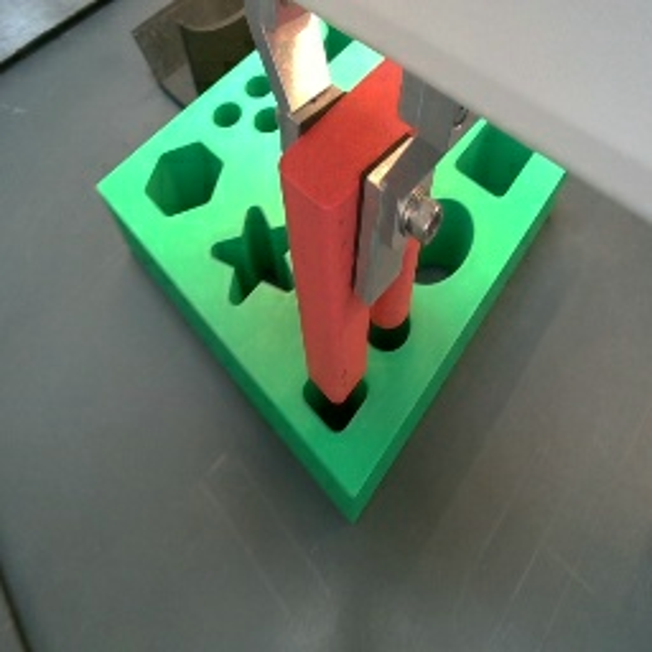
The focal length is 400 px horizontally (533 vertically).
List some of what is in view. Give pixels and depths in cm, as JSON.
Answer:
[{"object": "square peg", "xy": [340, 283], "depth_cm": 13.6}, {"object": "hexagon", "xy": [184, 182], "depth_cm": 29.6}, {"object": "round peg", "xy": [393, 319], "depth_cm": 19.9}, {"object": "star", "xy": [250, 258], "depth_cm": 26.0}]

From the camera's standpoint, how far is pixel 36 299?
0.295 meters

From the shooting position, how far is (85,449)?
0.247 meters

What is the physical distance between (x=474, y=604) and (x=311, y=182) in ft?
0.598

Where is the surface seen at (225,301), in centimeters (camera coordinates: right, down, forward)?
(-5.2, -1.1, 22.4)

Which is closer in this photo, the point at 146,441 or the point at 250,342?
the point at 250,342

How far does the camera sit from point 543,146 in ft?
0.215

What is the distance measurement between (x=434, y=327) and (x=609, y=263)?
0.164 m

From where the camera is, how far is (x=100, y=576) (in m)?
0.218

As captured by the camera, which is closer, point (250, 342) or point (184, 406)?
point (250, 342)

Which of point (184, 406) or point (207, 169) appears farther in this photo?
point (207, 169)

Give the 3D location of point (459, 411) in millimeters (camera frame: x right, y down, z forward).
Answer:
(86, 38, 243)

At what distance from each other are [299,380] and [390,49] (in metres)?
0.141

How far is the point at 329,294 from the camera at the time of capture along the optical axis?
13.7 centimetres

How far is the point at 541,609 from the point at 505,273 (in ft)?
0.454

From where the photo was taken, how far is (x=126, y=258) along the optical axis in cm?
30.6

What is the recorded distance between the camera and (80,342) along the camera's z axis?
0.913 ft

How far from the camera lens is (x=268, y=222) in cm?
24.6
